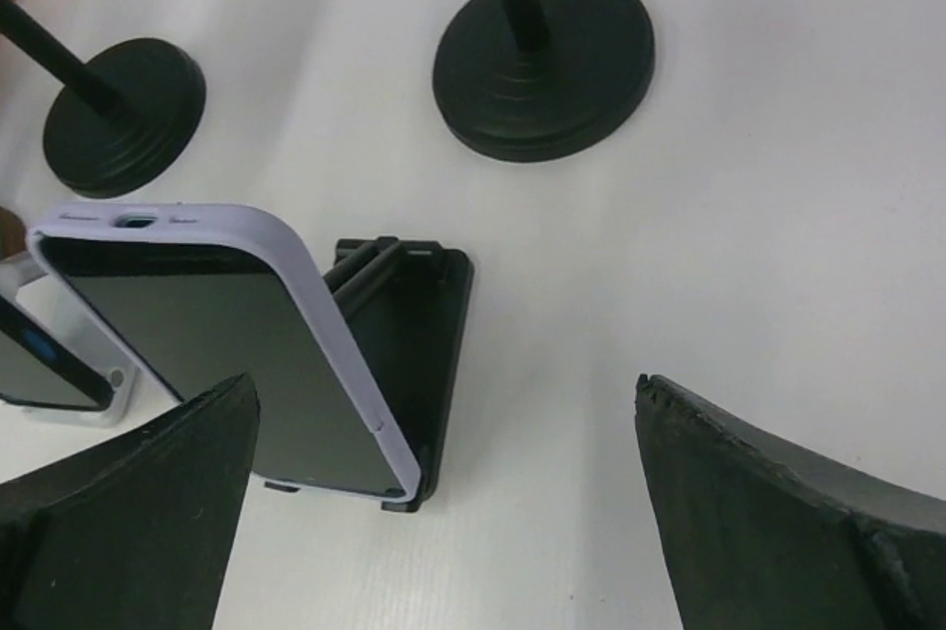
Would turning the camera left swing it toward or away from the dark phone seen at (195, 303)? toward
Which vertical line of a 3x3 composition grid lies closer to the dark phone: left or right? left
